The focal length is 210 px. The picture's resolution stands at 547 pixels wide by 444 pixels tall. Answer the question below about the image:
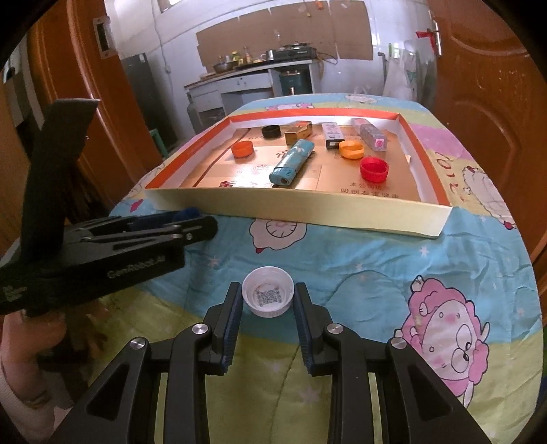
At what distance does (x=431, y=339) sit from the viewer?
85 millimetres

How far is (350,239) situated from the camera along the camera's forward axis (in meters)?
0.146

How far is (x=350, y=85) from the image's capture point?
4.857ft

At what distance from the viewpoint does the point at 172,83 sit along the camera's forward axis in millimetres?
2002

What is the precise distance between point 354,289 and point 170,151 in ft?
9.367

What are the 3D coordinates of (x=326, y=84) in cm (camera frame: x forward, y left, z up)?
(154.1, -52.5, 138.5)

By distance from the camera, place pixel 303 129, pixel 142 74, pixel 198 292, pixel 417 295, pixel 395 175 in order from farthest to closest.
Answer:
pixel 142 74
pixel 303 129
pixel 395 175
pixel 198 292
pixel 417 295

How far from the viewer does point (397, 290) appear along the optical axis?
0.112 metres

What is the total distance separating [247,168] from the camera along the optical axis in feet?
0.799

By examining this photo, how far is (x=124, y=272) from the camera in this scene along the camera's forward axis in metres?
0.081

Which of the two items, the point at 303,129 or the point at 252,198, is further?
the point at 303,129

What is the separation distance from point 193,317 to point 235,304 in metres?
0.053

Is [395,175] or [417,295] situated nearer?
[417,295]

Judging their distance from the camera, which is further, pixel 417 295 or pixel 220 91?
pixel 220 91

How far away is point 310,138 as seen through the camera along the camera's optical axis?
271 mm

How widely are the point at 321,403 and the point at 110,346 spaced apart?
16.2 centimetres

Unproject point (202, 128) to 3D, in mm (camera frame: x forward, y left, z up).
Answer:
(1939, 701, 1109)

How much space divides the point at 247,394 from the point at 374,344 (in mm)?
72

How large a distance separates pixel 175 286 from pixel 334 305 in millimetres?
119

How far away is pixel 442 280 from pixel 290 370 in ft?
0.375

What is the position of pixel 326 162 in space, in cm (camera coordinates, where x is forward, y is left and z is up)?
(22.1, -6.3, 8.0)

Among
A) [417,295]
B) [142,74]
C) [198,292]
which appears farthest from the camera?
[142,74]

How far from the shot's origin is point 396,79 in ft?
2.924
